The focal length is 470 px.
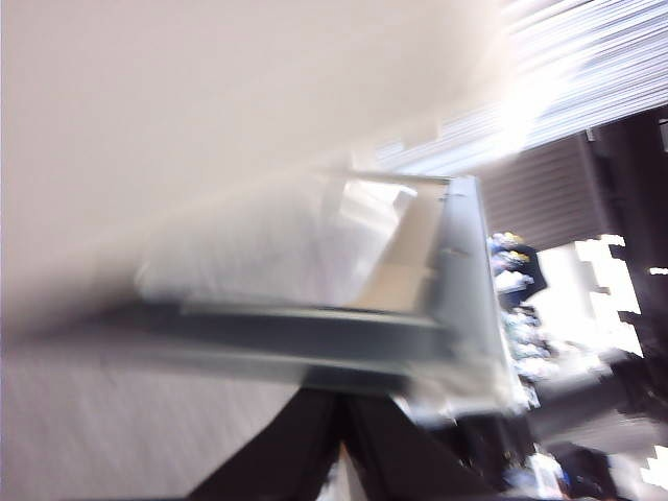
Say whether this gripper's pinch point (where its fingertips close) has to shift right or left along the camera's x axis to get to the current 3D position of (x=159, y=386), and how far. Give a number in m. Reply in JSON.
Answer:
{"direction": "left", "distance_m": 0.104}

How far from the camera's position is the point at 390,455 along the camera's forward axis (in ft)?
0.24

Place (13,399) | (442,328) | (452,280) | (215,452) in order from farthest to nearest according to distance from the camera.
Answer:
(215,452) > (13,399) > (452,280) > (442,328)

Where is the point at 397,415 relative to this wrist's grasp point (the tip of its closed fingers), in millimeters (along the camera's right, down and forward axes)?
(9, 0, -37)

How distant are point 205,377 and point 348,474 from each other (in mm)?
193

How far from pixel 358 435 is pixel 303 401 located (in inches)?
0.64

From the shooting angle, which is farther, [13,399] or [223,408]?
[223,408]

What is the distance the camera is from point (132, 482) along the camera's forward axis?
23.4 centimetres

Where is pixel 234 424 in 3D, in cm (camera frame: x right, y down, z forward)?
(-7.2, 11.5, 31.7)

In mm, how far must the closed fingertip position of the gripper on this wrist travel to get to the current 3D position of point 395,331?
29

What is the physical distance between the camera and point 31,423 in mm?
198

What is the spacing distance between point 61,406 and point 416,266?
17.8 cm

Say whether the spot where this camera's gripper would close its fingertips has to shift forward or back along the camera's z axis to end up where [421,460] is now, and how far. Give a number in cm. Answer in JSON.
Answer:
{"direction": "back", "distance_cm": 5.1}

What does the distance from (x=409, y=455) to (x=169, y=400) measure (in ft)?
0.76

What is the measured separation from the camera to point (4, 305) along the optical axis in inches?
7.95

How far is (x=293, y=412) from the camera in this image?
91 mm

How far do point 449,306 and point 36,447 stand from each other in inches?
7.37

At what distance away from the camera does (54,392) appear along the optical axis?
211 millimetres

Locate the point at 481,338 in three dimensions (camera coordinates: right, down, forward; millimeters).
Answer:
(31, 19, 104)

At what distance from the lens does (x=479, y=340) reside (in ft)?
0.34

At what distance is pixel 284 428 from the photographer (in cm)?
8.5

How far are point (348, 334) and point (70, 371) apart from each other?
179 millimetres

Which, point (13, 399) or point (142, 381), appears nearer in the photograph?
point (13, 399)

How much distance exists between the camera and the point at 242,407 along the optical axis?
330mm

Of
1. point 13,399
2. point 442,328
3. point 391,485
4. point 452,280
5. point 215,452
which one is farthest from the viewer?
point 215,452

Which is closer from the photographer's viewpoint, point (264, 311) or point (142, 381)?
point (264, 311)

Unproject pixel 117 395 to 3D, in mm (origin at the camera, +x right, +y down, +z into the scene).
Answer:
(-113, 73, 241)
